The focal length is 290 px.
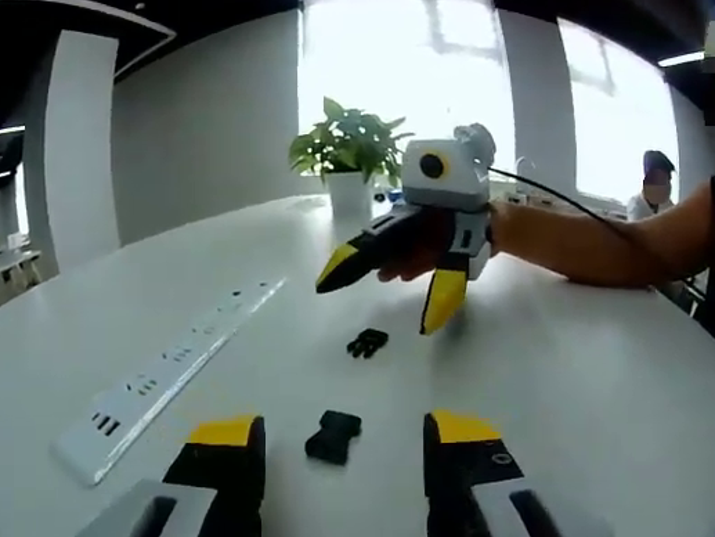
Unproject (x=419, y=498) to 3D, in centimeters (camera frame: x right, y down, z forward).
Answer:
(2.8, 9.6, 9.3)

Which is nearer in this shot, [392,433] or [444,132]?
[392,433]

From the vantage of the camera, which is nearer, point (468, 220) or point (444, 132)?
point (468, 220)

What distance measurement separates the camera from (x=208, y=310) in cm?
26.2

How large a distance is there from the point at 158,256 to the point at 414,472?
574 mm

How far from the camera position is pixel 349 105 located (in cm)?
213.5

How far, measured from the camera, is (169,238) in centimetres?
65.6

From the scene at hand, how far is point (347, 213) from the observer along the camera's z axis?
2.867ft

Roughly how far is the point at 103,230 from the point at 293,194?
1.675m

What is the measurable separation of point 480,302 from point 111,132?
384.8cm

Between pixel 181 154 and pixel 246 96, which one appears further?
pixel 181 154

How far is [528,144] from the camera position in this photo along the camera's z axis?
1903 millimetres

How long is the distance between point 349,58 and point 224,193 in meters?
1.594

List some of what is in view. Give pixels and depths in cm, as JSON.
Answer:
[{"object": "buckle", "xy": [365, 342], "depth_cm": 20.8}, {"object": "long white power strip", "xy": [165, 384], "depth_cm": 15.5}, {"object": "bare forearm", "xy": [580, 249], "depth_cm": 29.3}, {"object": "potted green plant", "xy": [349, 155], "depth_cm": 73.5}]

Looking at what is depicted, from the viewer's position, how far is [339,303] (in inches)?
11.07

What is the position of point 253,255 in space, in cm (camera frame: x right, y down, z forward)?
(-16.7, -2.2, 45.2)

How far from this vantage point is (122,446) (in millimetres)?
98

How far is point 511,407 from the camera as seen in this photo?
0.463 feet
